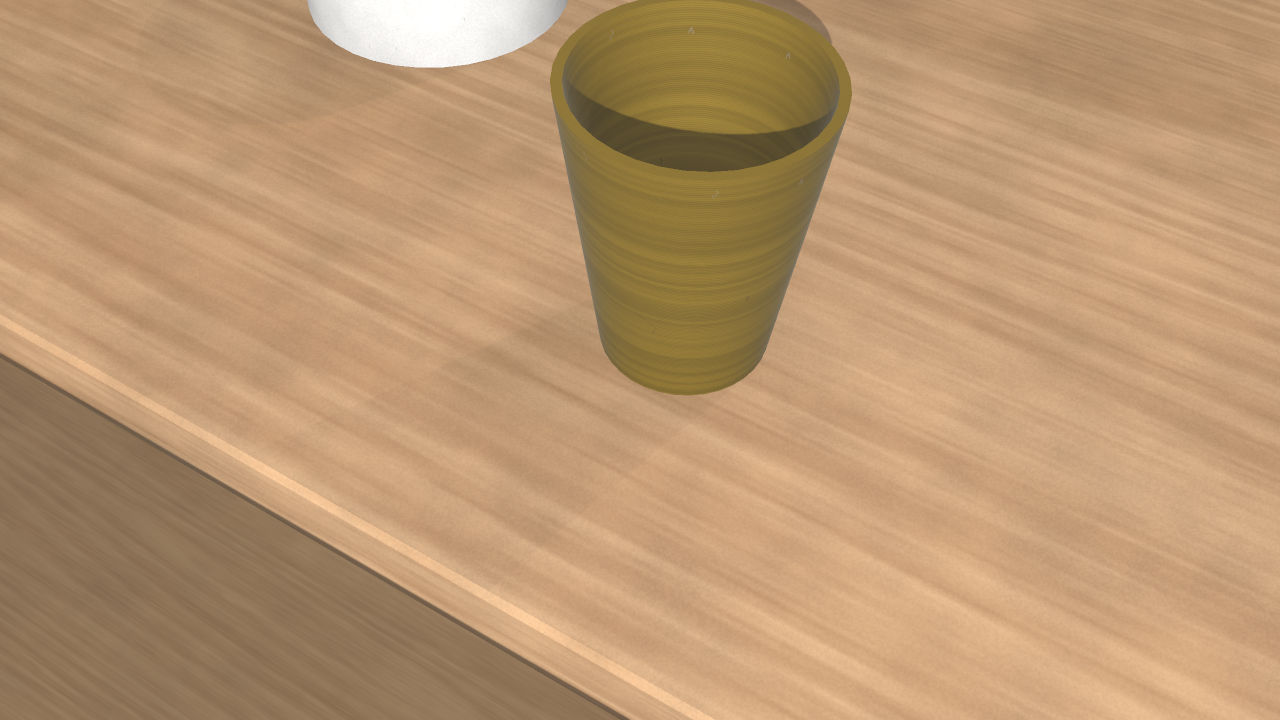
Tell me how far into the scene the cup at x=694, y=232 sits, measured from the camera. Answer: 28.5cm
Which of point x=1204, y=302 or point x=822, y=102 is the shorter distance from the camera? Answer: point x=822, y=102
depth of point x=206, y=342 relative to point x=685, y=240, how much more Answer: 7.2cm
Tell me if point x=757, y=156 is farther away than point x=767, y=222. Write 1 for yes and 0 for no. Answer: 1
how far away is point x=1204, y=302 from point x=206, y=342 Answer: 31.6cm
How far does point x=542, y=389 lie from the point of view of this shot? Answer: 35.0cm
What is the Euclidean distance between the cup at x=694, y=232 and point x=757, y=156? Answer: 6.6cm
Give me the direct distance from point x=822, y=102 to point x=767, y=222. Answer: 4.1cm
